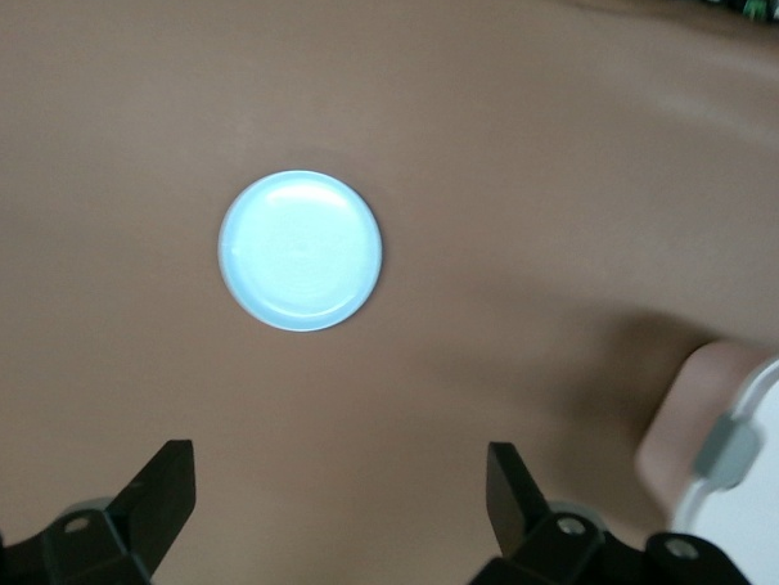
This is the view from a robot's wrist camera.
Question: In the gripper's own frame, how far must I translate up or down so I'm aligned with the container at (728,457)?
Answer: Move 11.3 centimeters down.

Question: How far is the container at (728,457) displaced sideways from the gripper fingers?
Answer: 32.0 centimeters to the right, approximately.

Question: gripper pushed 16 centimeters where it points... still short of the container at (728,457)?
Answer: yes

